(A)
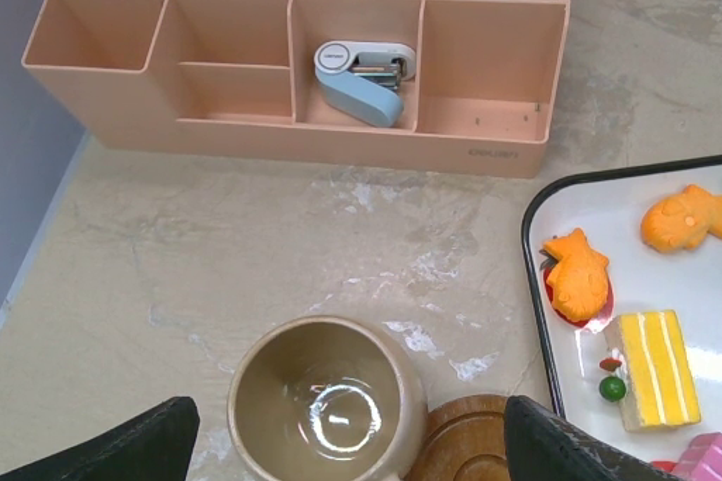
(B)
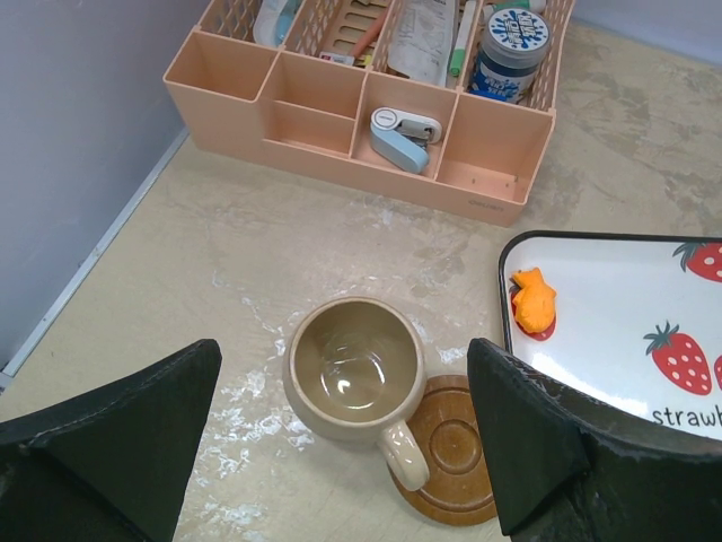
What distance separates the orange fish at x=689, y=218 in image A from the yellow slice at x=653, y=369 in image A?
10.4 cm
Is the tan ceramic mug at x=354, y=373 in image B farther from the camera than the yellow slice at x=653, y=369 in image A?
yes
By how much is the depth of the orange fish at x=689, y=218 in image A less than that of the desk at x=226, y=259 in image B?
6.3 cm
